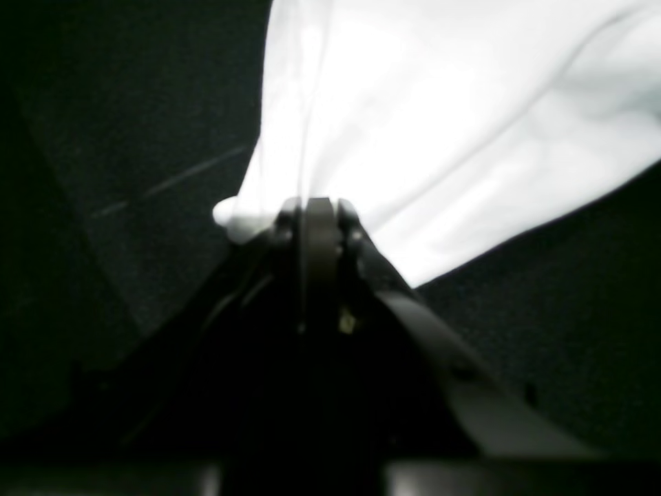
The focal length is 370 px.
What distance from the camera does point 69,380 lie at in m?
0.149

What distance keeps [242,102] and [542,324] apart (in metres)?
0.147

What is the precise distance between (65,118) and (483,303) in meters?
0.193

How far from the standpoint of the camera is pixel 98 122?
16.1 centimetres

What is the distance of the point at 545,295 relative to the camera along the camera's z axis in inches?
5.47

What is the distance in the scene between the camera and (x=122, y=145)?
159mm

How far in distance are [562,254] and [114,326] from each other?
0.177 metres

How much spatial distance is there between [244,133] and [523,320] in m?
0.132

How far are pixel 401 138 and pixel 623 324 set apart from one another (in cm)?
10.4

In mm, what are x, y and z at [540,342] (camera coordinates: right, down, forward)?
(76, 34, 137)

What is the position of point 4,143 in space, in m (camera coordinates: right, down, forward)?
(-0.150, -0.048, 0.164)

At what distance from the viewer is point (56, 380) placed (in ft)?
0.489

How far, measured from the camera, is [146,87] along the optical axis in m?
0.160

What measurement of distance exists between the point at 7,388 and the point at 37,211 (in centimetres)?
7.6

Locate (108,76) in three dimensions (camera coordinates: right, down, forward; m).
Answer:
(-0.099, -0.076, 0.163)

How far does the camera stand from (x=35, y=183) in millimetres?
160

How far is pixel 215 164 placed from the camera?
0.155 metres

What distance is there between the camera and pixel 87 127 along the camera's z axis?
161 millimetres
